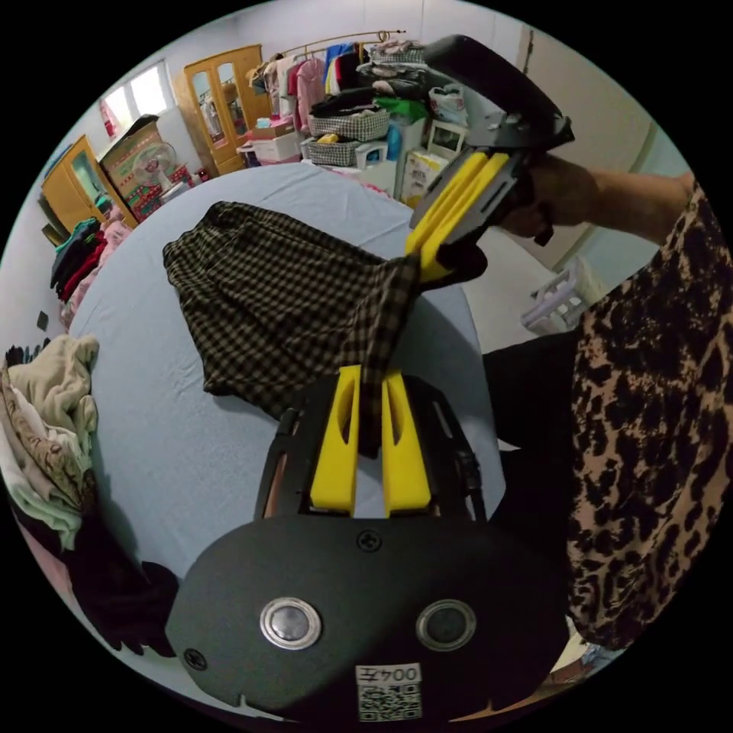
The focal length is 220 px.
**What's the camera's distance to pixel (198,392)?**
Approximately 289 mm

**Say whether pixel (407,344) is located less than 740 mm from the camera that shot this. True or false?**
True

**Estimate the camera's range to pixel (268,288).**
Approximately 332 mm

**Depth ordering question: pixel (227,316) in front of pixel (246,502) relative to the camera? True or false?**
False

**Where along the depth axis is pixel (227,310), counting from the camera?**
Approximately 314 mm

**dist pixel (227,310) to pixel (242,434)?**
Approximately 209 mm

